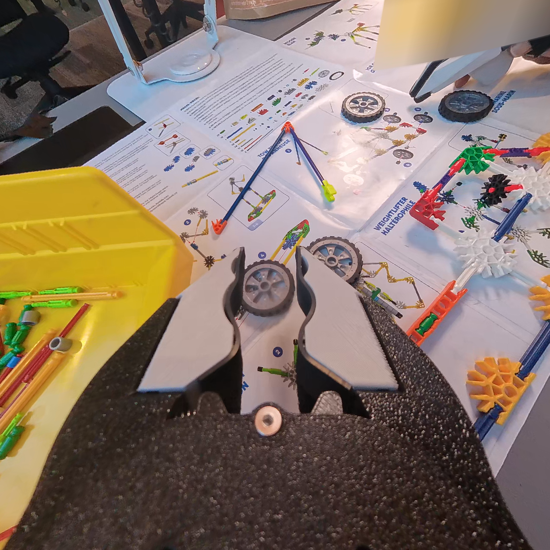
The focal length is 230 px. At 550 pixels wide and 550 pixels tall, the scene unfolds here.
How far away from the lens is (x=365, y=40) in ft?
1.030

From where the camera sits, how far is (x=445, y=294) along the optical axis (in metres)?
0.154

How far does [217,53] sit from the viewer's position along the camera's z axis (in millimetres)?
336

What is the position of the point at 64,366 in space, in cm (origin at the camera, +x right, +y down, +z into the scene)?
(-15.4, 6.7, 16.9)

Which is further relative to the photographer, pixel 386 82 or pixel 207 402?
pixel 386 82

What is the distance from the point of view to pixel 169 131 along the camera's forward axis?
0.279 metres

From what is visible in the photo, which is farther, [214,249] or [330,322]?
[214,249]

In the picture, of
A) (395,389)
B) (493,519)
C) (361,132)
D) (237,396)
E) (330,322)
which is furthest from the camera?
(361,132)

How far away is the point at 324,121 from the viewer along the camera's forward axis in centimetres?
25.7

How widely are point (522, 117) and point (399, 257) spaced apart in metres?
0.205

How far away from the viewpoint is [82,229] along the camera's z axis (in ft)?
0.446

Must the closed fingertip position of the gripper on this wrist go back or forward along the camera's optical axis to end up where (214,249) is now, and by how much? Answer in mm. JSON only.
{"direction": "forward", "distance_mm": 50}

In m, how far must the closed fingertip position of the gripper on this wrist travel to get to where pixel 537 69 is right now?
0.364

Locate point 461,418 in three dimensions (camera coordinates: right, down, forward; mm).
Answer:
(46, 35, 57)

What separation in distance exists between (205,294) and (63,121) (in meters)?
0.411

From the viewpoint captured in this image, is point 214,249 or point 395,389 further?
point 214,249

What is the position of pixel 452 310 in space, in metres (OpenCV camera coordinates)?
(0.122, 0.024, 0.158)

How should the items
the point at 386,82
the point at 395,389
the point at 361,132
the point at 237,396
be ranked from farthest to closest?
1. the point at 386,82
2. the point at 361,132
3. the point at 237,396
4. the point at 395,389

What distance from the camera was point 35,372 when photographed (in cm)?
16.6

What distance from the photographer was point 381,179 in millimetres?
214

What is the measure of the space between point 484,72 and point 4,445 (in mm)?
479

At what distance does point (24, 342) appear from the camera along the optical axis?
0.181 metres

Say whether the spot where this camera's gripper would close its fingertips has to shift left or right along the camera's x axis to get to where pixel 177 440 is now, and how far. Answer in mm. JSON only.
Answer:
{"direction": "left", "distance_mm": 21}

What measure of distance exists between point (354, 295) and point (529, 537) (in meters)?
0.148

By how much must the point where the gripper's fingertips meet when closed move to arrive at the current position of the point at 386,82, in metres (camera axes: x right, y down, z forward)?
(0.131, -0.212, 0.120)

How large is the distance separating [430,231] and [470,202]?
4.6cm

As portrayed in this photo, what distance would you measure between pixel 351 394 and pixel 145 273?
0.553ft
